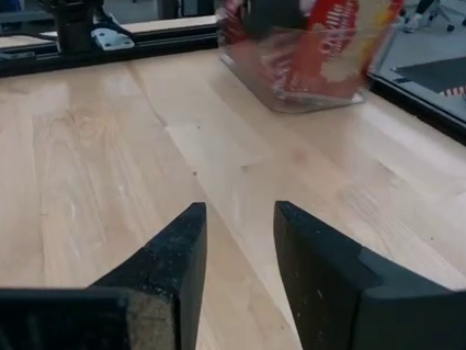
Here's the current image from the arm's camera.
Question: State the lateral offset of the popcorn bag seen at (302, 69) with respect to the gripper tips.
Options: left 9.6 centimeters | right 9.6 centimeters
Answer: right 9.6 centimeters

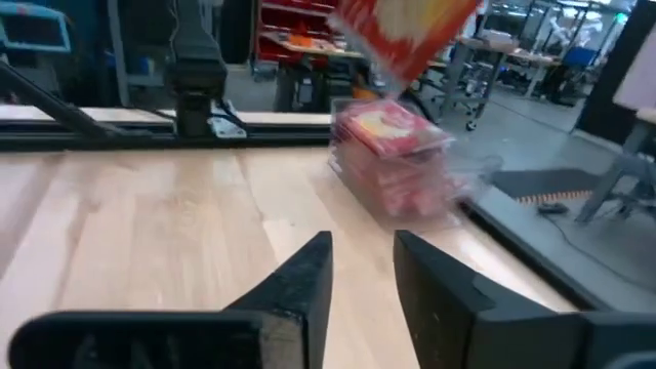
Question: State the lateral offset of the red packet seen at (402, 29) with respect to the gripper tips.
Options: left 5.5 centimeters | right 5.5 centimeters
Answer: right 5.5 centimeters

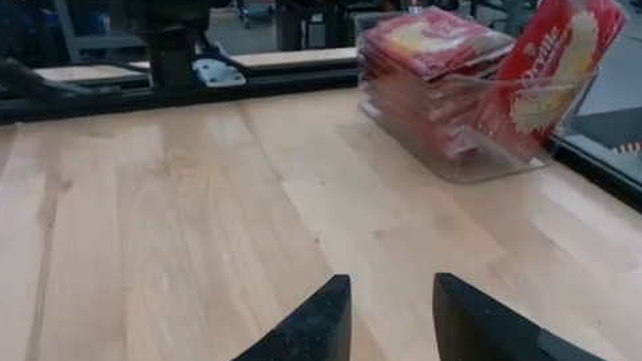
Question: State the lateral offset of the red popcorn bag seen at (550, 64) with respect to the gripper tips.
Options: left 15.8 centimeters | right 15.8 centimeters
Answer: right 15.8 centimeters

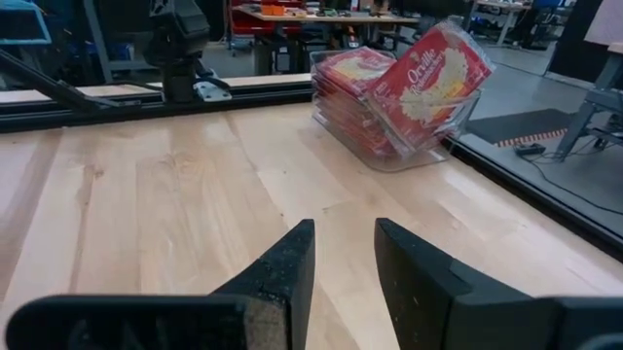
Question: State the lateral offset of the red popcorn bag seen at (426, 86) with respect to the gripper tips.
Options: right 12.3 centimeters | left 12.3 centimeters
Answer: right 12.3 centimeters

